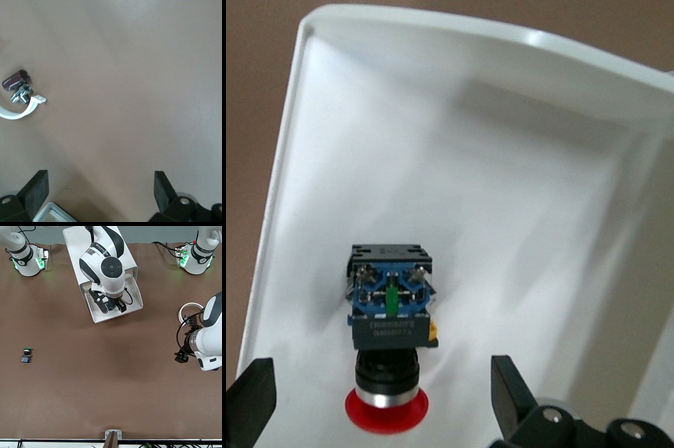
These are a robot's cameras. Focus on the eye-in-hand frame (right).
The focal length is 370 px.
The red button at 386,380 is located 0.8 centimeters from the end effector's fingertips.
